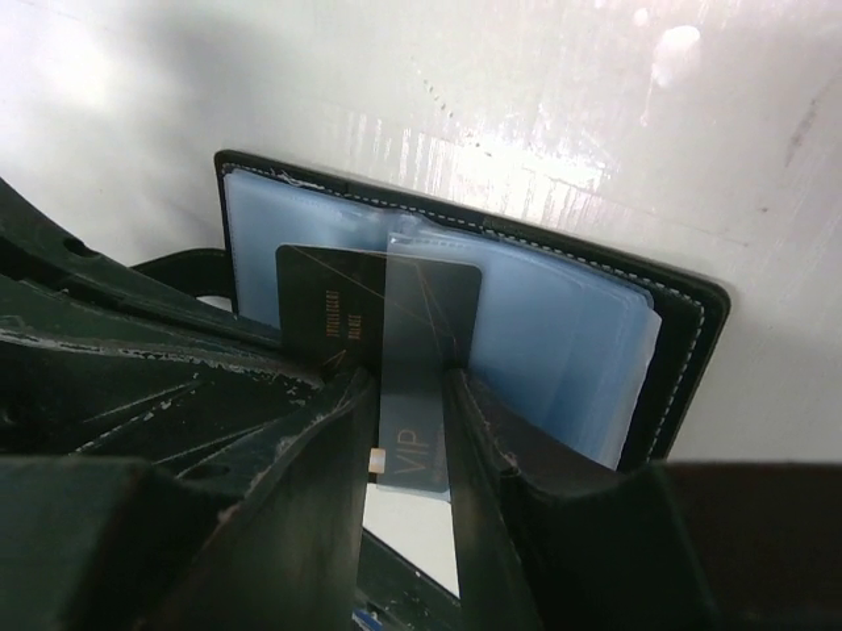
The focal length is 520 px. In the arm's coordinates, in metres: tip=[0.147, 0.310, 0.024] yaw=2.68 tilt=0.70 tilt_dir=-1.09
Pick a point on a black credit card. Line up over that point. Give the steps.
Black credit card: pixel (329, 309)
Going straight down, the gripper lands at: (409, 375)
Error right in the image ≈ -0.021 m
Error up in the image ≈ 0.018 m
Image right, in the arm's axes = (cos(yaw), sin(yaw)) = (cos(2.68), sin(2.68)) = (-0.895, 0.445)
Image up, in the arm's axes = (-sin(yaw), cos(yaw)) = (-0.445, -0.895)
Move = error right × image right + error up × image up = -0.021 × (-0.895, 0.445) + 0.018 × (-0.445, -0.895) = (0.011, -0.025) m
Goal = tip + move = (0.147, 0.310) + (0.011, -0.025) = (0.158, 0.285) m
Length of the move = √(0.011² + (-0.025)²) = 0.027 m
Lined up to begin with (within 0.02 m)? 0.027 ≥ 0.02, so no
